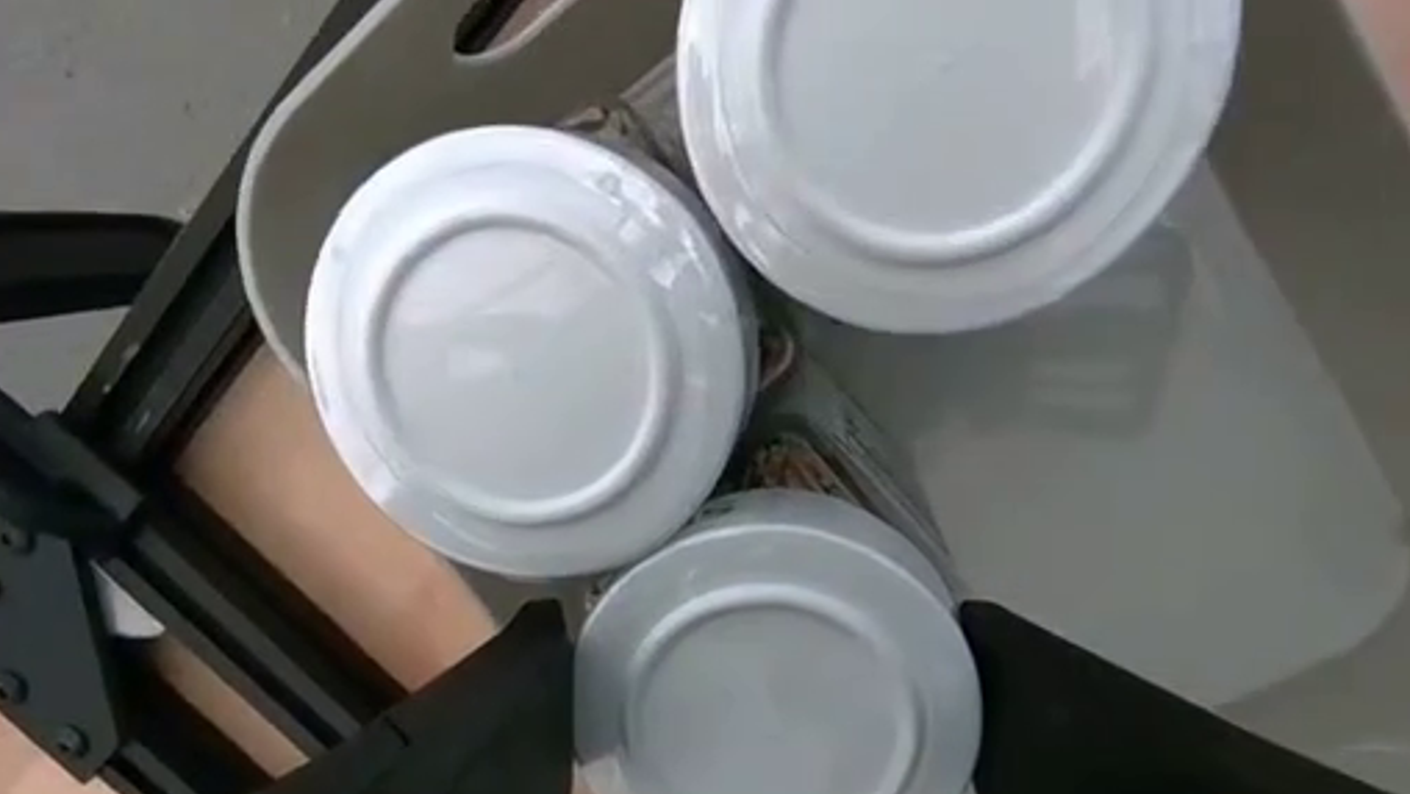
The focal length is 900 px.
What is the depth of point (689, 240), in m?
0.085
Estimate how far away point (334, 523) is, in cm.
21.5
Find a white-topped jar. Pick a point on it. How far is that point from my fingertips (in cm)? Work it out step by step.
Where the fingertips would meet: at (765, 657), depth ~ 11.0 cm
White-topped jar: at (528, 312), depth ~ 8.8 cm
Forward = object depth - fingertip depth = 8.8 - 11.0 = -2.2 cm
Right of the fingertips ~ -2.5 cm
Down from the fingertips ~ -3.7 cm
Distance = sqrt(forward**2 + right**2 + down**2) = sqrt((-2.2)**2 + (-2.5)**2 + (-3.7)**2) = 5.0 cm
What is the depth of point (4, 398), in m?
0.192
